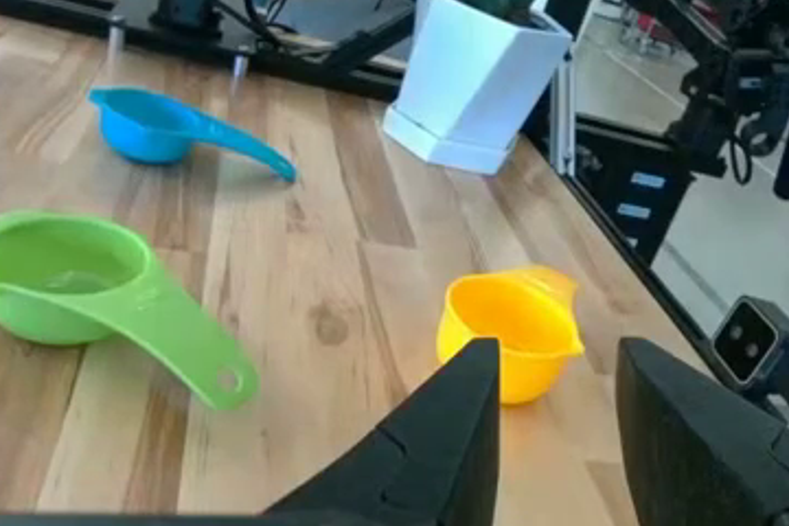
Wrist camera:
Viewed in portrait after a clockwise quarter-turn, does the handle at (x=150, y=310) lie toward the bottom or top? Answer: top
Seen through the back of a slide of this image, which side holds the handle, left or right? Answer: right
